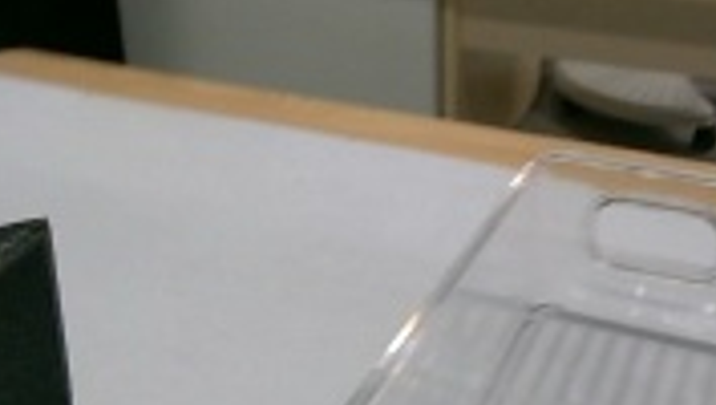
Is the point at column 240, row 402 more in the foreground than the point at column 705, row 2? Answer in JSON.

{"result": true}

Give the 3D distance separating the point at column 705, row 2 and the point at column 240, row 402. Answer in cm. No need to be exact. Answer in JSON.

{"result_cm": 130}

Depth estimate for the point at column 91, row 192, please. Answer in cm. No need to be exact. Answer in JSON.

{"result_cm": 50}

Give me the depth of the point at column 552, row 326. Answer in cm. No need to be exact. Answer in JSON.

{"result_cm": 37}

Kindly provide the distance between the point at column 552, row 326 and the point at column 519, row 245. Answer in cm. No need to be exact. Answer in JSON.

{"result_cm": 5}

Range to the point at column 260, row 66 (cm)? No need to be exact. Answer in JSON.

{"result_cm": 185}

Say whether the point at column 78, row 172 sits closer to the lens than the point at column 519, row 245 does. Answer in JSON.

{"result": false}

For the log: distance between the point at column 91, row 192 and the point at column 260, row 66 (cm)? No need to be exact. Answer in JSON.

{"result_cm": 138}

